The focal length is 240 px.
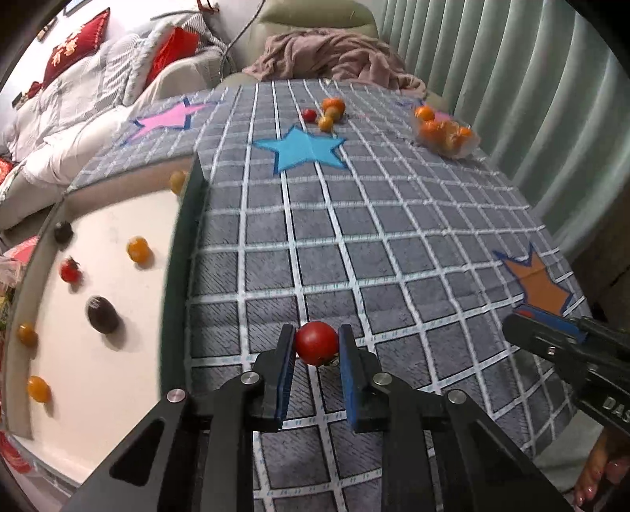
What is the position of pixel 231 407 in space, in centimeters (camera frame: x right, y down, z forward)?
(-2.6, 4.6, 6.1)

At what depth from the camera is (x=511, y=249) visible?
217 millimetres

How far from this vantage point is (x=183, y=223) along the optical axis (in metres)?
0.165

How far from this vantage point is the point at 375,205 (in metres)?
0.229

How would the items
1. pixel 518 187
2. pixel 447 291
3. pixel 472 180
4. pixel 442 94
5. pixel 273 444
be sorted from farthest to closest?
pixel 442 94 > pixel 518 187 > pixel 472 180 > pixel 447 291 > pixel 273 444

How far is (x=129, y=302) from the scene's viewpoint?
143mm

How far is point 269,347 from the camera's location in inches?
5.51

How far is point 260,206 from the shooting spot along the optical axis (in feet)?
0.703

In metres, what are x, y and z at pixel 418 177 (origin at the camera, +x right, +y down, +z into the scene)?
(0.126, -0.097, 0.270)

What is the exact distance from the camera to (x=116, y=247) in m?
0.172

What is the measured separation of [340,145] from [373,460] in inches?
13.01

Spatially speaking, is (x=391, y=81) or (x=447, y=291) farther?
(x=391, y=81)

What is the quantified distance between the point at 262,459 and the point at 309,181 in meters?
0.240

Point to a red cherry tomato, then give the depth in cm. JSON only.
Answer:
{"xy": [317, 342], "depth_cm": 10.8}

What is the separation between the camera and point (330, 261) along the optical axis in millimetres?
184

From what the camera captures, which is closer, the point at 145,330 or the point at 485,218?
the point at 145,330

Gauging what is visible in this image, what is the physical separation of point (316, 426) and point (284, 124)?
0.375 m

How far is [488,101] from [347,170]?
0.830 metres
